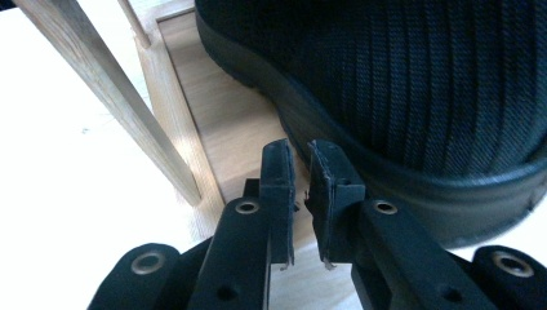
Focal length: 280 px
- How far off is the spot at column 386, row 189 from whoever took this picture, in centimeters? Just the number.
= 10.6
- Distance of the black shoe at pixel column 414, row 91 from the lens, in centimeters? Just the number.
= 10.2
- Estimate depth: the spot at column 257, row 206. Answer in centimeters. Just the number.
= 7.4
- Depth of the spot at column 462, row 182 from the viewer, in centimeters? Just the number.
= 10.7
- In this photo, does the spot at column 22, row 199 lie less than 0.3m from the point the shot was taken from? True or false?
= True.
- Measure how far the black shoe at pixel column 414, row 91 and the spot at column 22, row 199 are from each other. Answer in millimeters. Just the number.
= 218
